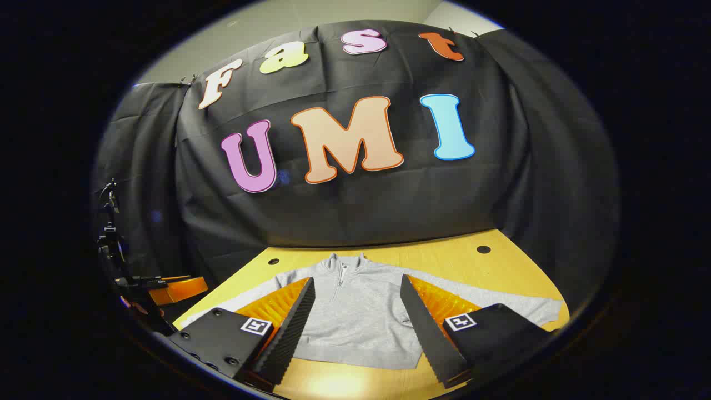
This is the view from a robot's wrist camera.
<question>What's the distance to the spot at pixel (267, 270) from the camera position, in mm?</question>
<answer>Around 564 mm.</answer>
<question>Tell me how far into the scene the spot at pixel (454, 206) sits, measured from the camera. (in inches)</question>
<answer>26.1 in, roughly.</answer>
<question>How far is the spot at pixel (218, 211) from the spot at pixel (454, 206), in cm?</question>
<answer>Best guess: 113.5 cm.</answer>
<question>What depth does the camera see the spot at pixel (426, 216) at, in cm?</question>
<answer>Roughly 68.3 cm from the viewpoint.</answer>
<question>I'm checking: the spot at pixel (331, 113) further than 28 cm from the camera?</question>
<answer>Yes</answer>
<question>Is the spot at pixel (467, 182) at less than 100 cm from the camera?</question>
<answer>Yes</answer>
